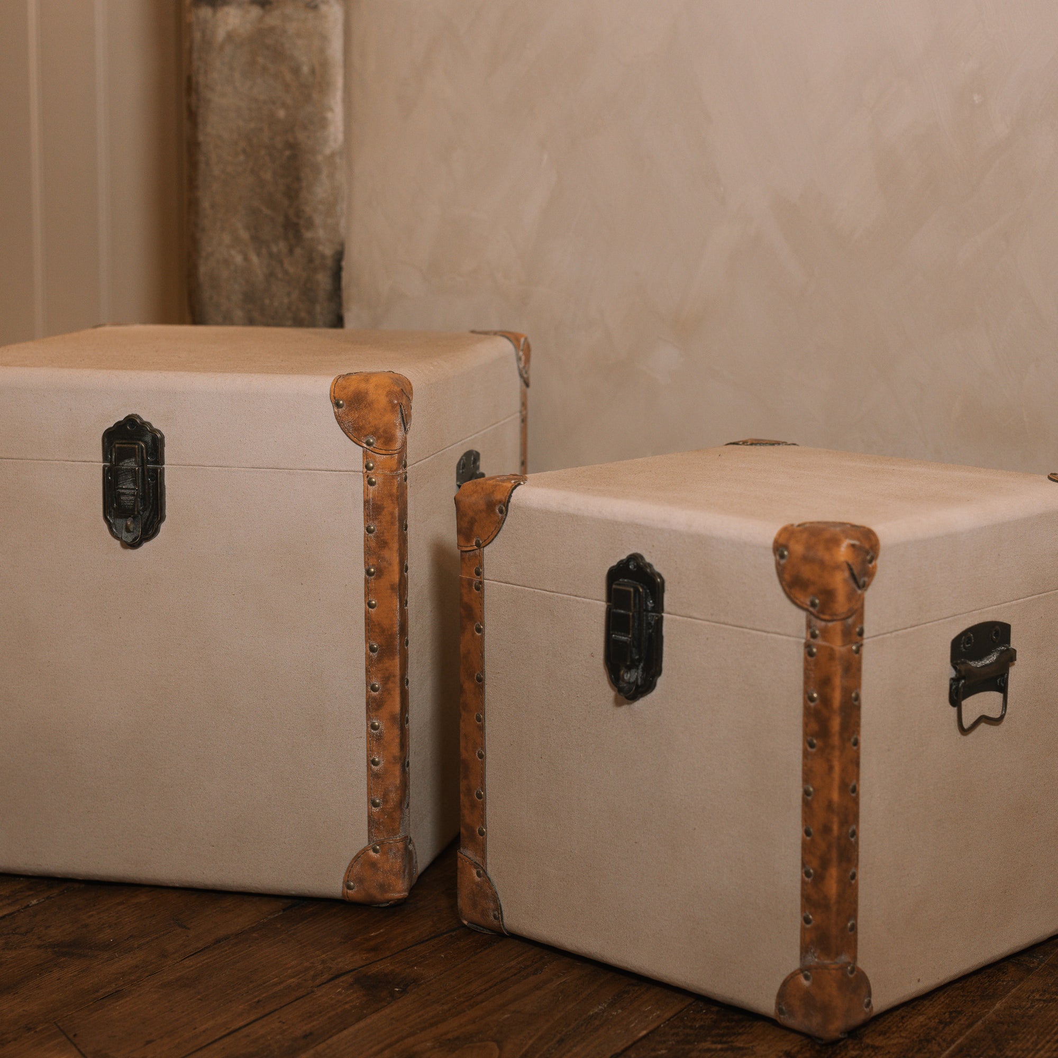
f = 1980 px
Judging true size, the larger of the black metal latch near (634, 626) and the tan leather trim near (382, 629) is the tan leather trim.
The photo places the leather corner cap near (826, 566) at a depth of 1.4 m.
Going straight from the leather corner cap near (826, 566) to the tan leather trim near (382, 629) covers 0.4 m.
